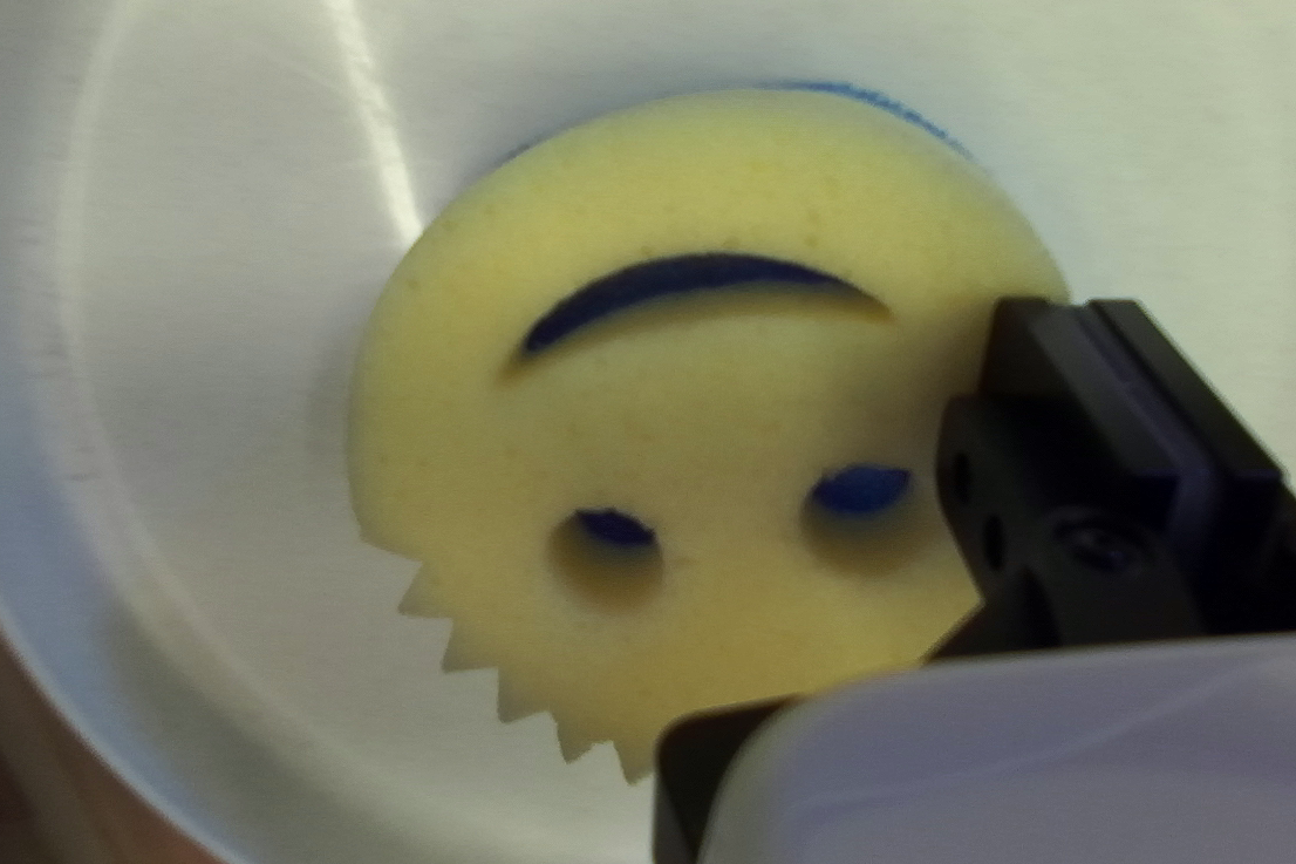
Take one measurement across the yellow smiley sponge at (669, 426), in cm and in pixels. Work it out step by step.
Real size ≈ 9.6 cm
Opposite edges: (381, 546), (1056, 267)
Apparent size = √((1056 − 381)² + (546 − 267)²) = 730 px
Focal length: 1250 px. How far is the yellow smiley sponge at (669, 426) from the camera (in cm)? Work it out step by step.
Depth = focal length × real size ÷ apparent size = 1250 × 9.6 ÷ 730 = 16.4 cm
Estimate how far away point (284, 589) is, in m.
0.231
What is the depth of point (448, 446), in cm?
16.7
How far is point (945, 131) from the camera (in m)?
0.189
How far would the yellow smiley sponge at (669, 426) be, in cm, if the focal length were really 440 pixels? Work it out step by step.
Depth = focal length × real size ÷ apparent size = 440 × 9.6 ÷ 730 = 5.8 cm
